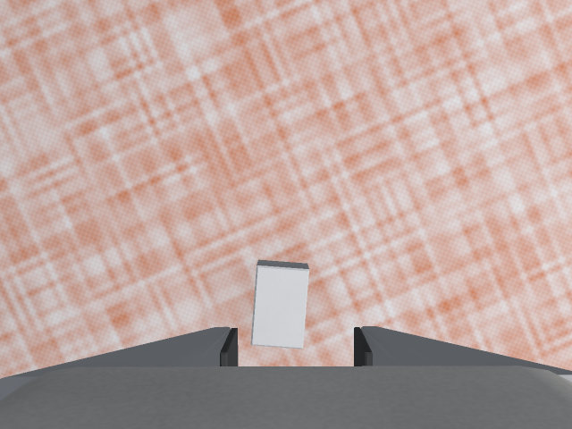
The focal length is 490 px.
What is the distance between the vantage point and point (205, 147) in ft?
0.78

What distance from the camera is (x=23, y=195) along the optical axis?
0.24 m

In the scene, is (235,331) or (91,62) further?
(91,62)

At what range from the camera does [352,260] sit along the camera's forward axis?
242 millimetres

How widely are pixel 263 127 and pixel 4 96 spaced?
0.13 meters

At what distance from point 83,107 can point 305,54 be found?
0.363 feet

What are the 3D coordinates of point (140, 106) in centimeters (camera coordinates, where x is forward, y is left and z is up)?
(23.7, 7.1, 5.2)

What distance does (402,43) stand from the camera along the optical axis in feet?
0.77

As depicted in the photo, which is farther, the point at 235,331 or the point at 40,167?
the point at 40,167

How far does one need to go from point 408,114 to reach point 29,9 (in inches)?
7.45

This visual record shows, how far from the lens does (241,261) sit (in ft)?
0.79

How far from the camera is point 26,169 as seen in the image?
0.24 m

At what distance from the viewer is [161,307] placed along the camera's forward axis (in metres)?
0.24

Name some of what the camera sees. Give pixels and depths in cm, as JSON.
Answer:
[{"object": "block", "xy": [280, 304], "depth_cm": 22.5}]

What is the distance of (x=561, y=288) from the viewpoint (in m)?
0.24

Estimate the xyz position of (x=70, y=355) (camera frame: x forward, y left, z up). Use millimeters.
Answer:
(245, 108, -71)

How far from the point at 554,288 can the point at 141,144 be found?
0.22m
